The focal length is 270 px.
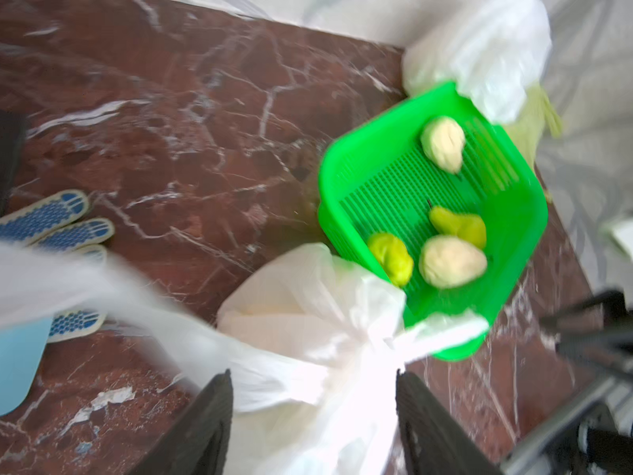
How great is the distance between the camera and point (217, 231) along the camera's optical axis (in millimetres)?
316

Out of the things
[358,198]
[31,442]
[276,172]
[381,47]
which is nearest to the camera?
[31,442]

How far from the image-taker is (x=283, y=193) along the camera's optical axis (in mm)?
365

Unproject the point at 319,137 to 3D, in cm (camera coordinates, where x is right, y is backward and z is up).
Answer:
(0.5, -41.9, 14.7)

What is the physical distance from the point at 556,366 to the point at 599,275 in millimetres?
325

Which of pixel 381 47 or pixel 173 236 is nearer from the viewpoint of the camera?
pixel 173 236

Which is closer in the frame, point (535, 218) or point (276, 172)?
point (276, 172)

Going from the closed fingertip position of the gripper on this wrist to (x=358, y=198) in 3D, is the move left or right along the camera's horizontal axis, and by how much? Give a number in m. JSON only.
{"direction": "right", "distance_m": 0.065}

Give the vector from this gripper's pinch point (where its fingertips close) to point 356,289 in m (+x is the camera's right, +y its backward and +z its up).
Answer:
(0.031, -0.109, 0.013)

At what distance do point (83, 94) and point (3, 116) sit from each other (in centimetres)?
7.3

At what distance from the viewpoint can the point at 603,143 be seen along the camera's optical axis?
0.615 meters

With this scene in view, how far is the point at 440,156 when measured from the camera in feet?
1.510

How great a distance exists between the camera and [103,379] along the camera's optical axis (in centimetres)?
24.1

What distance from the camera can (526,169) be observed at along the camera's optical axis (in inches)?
17.82

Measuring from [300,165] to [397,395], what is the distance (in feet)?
1.102

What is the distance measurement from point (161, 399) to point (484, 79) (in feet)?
1.868

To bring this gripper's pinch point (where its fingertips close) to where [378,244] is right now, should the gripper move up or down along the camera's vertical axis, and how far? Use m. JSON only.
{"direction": "up", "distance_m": 0.042}

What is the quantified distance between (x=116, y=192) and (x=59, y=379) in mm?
171

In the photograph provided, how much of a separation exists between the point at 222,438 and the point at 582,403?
0.673m

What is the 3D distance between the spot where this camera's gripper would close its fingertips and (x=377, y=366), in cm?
10.4

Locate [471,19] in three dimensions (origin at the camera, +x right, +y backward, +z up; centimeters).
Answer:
(21.9, -37.6, 28.8)

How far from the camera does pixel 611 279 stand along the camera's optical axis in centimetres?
63.1

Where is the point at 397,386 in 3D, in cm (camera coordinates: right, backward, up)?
(2.8, -9.4, -4.9)

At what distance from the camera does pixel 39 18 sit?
30.5 centimetres

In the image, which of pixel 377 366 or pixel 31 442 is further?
pixel 31 442

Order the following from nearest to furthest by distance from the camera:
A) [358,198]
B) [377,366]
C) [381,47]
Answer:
[377,366]
[358,198]
[381,47]

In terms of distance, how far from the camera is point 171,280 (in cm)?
28.4
